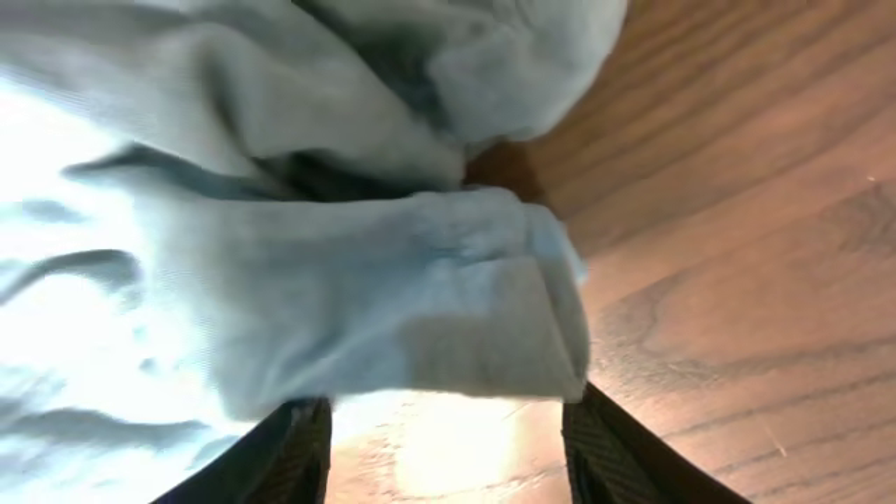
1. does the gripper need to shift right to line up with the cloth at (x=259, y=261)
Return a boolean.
False
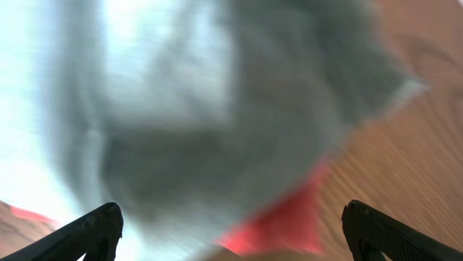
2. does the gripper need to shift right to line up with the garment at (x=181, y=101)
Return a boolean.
False
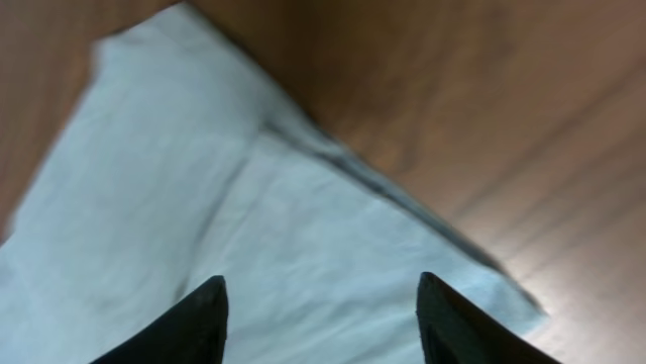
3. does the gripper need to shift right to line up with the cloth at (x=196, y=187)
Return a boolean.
False
